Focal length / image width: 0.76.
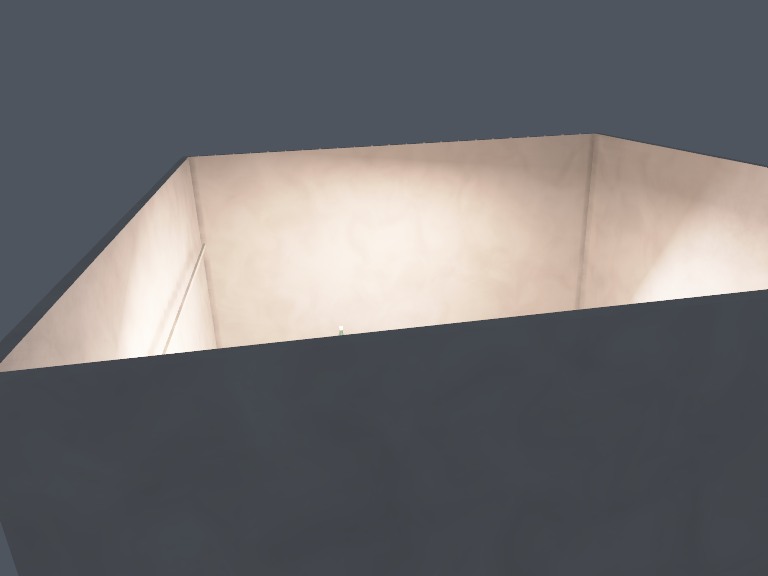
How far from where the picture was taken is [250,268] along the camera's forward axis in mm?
5915

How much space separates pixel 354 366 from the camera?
1.698 metres

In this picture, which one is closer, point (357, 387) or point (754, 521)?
point (357, 387)

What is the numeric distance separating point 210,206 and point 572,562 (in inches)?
179.94

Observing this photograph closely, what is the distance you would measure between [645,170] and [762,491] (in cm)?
372.8

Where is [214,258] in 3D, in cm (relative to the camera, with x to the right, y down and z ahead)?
(-167.1, -29.1, 581.5)

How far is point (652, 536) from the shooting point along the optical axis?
2.161 meters

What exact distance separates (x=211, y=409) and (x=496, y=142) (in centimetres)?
490.7

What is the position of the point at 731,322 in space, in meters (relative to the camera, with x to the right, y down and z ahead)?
(1.114, 0.111, 1.890)

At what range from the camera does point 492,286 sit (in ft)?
21.253

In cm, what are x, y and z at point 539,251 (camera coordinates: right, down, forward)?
(169.7, -39.8, 643.5)

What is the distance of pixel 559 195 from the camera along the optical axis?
6.252 m

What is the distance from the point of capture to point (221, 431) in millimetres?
1692

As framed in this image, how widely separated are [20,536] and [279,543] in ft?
2.424

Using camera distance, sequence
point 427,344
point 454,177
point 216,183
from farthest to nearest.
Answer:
point 454,177 → point 216,183 → point 427,344

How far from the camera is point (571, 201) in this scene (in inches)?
248.05

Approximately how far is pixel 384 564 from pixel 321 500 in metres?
0.356

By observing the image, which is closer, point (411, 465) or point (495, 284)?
point (411, 465)

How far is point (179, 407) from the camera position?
164.2cm

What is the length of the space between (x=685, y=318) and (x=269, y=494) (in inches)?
55.18

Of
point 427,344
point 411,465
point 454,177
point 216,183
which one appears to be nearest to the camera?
point 427,344

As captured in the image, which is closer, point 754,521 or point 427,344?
point 427,344

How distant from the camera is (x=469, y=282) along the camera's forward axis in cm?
641.1
